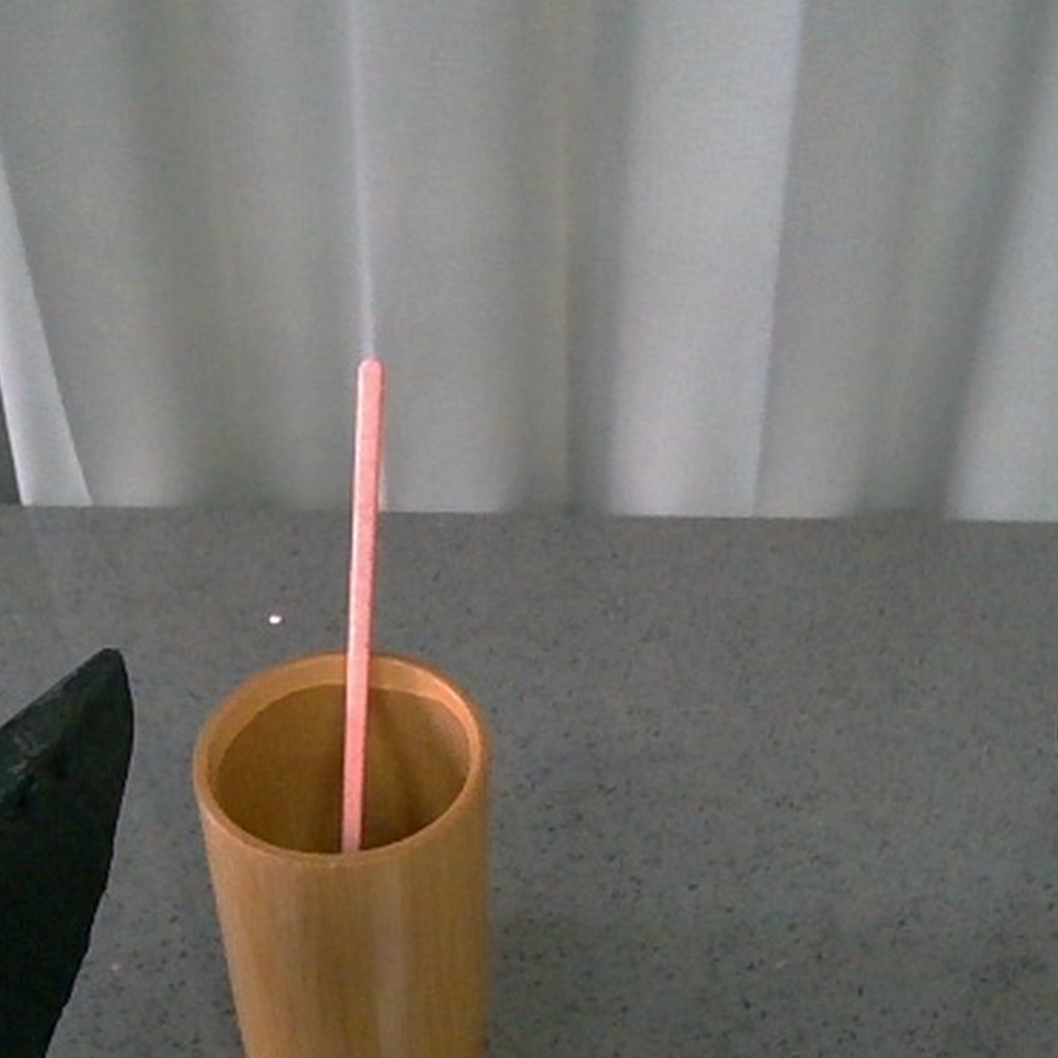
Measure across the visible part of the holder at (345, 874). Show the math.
Actual size ≈ 7.5 cm
Edge pixels: (213, 877), (488, 873)
Apparent size = √((488 − 213)² + (877 − 873)²) = 275 px
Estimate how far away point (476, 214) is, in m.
0.557
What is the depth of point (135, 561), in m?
0.606
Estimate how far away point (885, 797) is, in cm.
45.9
